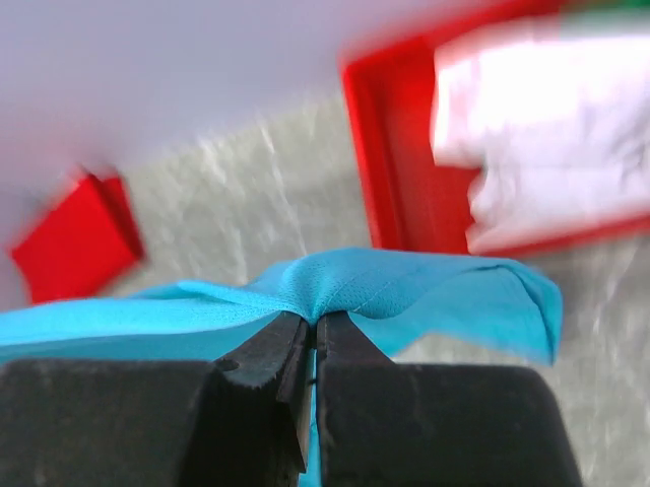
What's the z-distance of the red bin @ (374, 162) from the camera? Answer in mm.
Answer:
The estimated depth of the red bin @ (374, 162) from the camera is 507 millimeters.
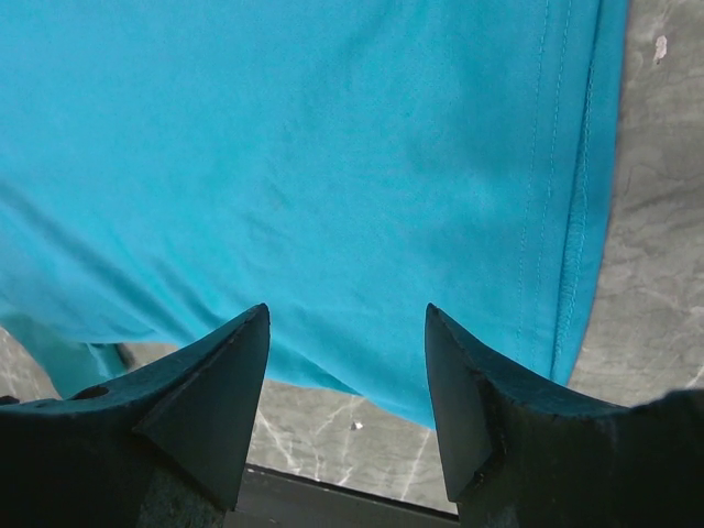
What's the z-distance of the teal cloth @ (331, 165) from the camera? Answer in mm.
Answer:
The estimated depth of the teal cloth @ (331, 165) from the camera is 217 millimeters.
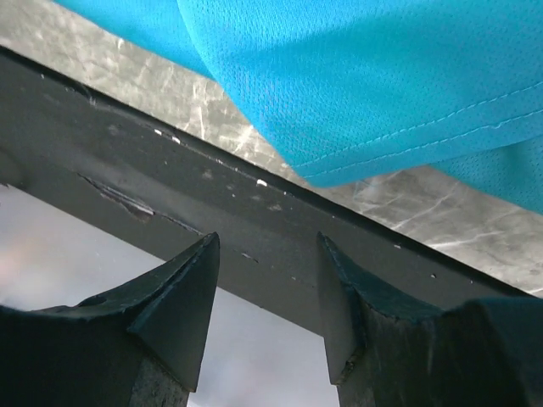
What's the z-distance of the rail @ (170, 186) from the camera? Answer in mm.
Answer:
The estimated depth of the rail @ (170, 186) from the camera is 204 millimeters.
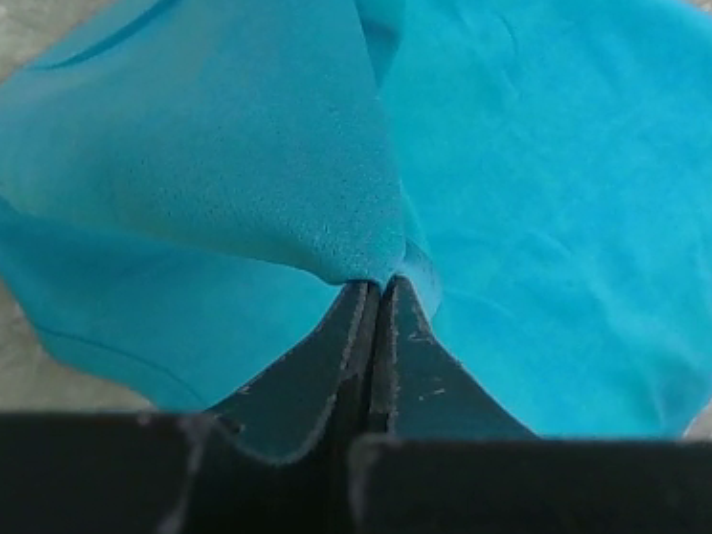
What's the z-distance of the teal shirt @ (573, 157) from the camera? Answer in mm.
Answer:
The estimated depth of the teal shirt @ (573, 157) from the camera is 365 millimeters.
